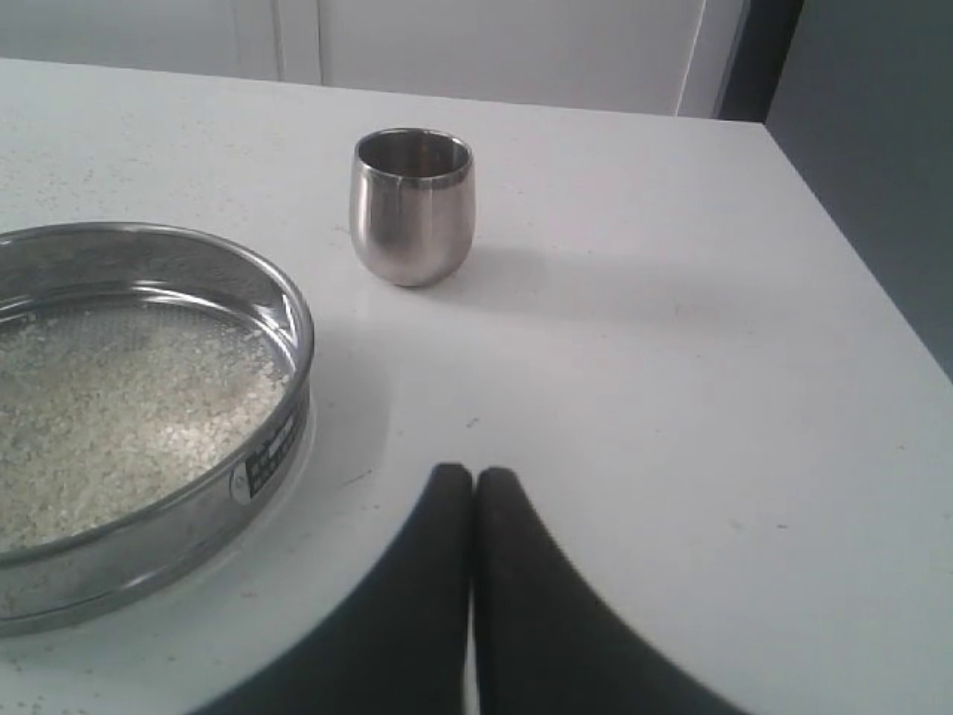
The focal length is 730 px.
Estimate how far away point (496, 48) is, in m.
1.03
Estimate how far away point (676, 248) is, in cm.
49.5
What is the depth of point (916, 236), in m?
0.80
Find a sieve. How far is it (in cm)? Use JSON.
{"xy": [276, 306], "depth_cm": 37.4}
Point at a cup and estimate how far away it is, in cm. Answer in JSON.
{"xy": [413, 206], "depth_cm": 39.9}
